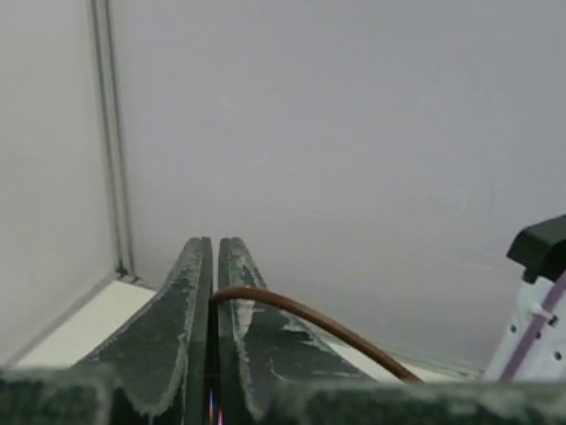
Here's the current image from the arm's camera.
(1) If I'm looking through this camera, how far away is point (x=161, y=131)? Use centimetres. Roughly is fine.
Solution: It's roughly 106 centimeters from the lens.
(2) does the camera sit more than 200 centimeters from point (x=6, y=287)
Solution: no
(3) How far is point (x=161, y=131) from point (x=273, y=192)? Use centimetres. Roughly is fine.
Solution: roughly 21 centimeters
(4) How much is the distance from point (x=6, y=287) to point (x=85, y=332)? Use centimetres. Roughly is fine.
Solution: Straight line: 15 centimeters.
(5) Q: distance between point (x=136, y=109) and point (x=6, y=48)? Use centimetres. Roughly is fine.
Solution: Around 26 centimeters.
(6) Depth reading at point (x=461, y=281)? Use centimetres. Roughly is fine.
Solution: Maybe 98 centimeters.
